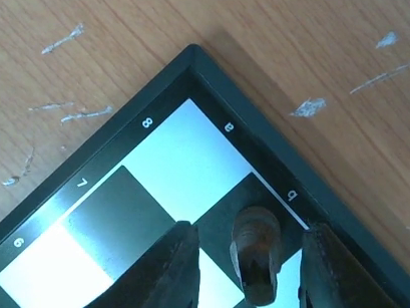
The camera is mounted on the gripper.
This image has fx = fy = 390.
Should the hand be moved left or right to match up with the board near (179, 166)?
Left, that's it.

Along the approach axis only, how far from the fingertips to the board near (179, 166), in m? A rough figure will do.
About 0.04 m, forward only.

